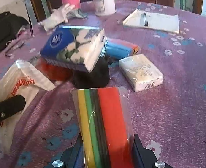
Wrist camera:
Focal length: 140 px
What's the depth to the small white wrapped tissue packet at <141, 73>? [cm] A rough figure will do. 20 centimetres
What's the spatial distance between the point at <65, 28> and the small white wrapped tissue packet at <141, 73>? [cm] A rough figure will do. 12 centimetres
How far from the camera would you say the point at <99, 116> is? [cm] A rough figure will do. 11 centimetres
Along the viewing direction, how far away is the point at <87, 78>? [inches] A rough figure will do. 8 inches
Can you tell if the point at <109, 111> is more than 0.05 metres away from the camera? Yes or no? Yes
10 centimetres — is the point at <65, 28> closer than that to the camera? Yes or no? No
